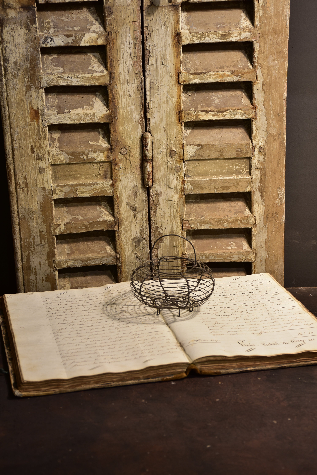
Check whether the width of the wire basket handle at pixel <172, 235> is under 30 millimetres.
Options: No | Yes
No
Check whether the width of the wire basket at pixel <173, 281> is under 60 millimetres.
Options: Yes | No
No
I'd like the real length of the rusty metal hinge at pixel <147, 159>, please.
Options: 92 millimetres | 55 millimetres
92 millimetres
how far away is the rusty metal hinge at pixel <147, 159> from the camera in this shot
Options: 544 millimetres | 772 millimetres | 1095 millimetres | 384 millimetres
1095 millimetres
